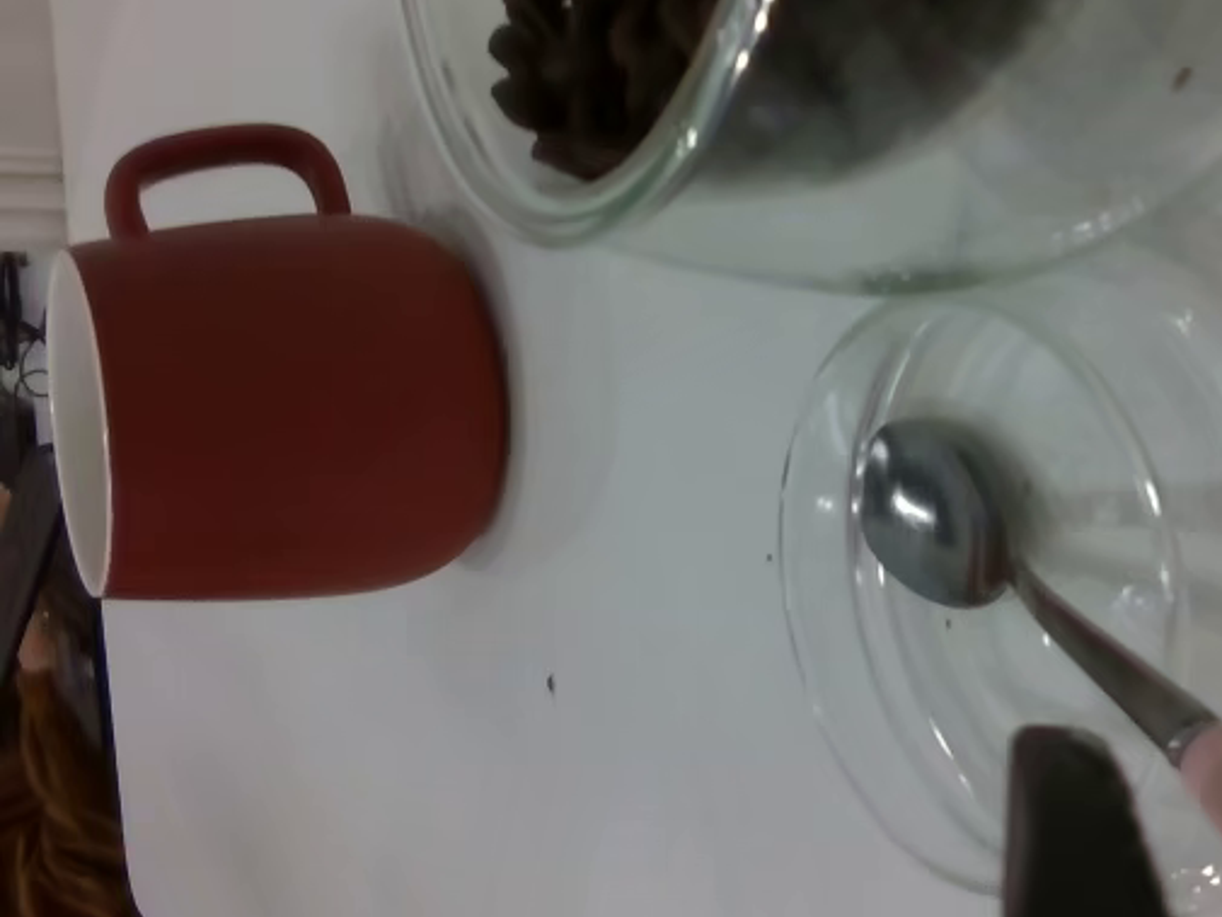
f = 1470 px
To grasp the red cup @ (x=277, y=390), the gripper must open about 4.3 in.
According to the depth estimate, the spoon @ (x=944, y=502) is 8.1 in from the camera.
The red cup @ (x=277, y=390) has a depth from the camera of 12.4 in.
